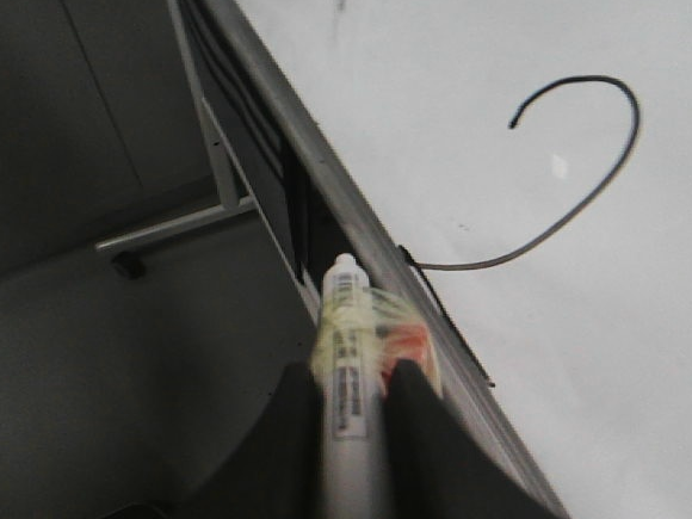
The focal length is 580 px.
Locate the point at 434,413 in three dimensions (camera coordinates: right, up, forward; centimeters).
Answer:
(1.4, -2.4, 9.0)

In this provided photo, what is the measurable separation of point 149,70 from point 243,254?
482 mm

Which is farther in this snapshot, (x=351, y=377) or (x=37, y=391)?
(x=37, y=391)

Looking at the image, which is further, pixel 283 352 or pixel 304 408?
pixel 283 352

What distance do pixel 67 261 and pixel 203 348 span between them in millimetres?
404

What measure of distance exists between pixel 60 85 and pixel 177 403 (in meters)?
0.63

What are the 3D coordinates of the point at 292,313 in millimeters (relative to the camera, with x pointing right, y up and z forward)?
(-118, -119, 1303)

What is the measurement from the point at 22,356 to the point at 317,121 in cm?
116.1

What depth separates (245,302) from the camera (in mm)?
1319

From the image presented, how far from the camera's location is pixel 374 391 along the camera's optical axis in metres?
0.10

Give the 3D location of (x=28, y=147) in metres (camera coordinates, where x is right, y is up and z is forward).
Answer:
(-0.599, 0.212, 1.120)

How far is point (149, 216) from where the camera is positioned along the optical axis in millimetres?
1373

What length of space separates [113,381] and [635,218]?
118.8 centimetres

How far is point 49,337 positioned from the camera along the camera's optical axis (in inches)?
50.19

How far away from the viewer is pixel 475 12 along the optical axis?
273 mm

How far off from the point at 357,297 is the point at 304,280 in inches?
25.08

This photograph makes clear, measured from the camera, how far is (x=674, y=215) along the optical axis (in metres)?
0.21

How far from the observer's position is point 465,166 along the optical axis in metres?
0.27

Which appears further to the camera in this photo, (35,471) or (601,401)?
(35,471)

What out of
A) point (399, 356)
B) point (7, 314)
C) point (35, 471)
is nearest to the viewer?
point (399, 356)

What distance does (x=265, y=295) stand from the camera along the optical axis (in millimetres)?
1329

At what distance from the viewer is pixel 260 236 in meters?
1.42

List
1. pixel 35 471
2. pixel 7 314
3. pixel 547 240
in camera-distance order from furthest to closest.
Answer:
pixel 7 314 → pixel 35 471 → pixel 547 240
